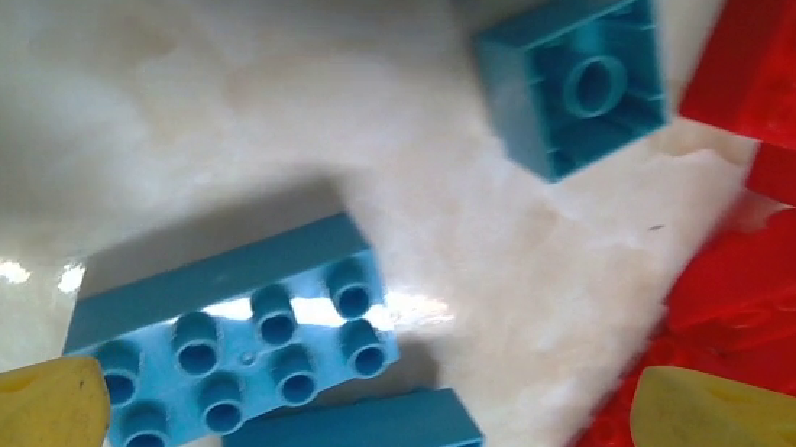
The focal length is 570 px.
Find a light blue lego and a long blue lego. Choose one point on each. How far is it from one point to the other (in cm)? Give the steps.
Light blue lego: at (570, 75), depth ≈ 11.7 cm
Long blue lego: at (236, 336), depth ≈ 11.6 cm
Gap across the image ≈ 8.7 cm
Depth gap = 11.7 − 11.6 = 0.1 cm
Distance = √(gap across the image² + depth gap²) = √(8.7² + 0.1²) = 8.7 cm
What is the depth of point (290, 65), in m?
0.119
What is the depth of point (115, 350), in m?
0.110
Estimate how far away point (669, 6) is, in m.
0.142
